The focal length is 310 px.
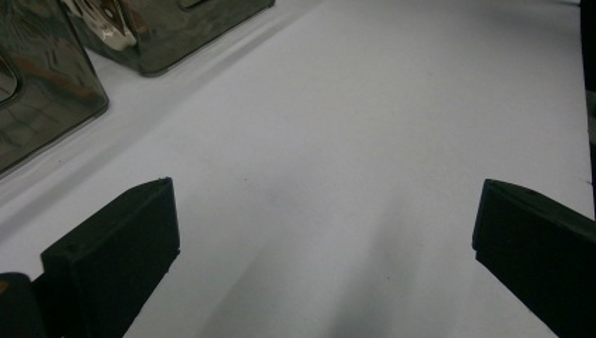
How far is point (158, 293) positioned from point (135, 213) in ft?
0.211

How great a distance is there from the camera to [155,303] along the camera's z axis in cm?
11.6

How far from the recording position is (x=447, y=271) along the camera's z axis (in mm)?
134

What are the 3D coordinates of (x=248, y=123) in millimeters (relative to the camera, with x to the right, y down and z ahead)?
(-30, -27, 180)

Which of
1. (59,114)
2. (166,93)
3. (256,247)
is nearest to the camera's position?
(256,247)

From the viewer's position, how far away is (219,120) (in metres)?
0.180

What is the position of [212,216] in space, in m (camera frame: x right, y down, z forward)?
(-0.039, 0.022, 0.141)

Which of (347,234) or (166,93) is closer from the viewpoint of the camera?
(347,234)

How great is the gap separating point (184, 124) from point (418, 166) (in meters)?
0.135

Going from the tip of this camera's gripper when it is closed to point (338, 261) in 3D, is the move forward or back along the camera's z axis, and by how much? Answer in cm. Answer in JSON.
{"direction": "forward", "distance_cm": 1.9}

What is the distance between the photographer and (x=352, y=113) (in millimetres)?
194

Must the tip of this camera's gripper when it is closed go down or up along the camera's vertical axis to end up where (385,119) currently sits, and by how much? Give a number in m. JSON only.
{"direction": "up", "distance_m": 0.039}

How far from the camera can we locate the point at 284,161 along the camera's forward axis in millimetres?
165

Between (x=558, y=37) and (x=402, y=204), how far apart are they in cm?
27.1

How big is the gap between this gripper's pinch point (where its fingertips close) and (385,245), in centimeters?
4.8

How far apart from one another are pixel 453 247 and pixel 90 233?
14.2cm

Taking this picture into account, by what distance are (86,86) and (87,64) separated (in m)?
0.012

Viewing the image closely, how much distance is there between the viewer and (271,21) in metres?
0.259

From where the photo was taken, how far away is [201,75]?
0.205m

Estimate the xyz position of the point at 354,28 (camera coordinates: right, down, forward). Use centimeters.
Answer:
(4.9, -12.1, 26.3)

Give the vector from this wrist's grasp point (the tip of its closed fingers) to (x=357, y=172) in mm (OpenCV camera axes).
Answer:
(22, -6, 51)

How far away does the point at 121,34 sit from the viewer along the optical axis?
0.183 m

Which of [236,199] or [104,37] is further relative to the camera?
[104,37]

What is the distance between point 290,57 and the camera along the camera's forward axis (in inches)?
8.95

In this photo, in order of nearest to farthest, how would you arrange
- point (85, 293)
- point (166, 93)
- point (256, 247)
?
point (85, 293) < point (256, 247) < point (166, 93)

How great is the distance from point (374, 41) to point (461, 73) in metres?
0.073

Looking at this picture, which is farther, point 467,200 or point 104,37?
point 104,37
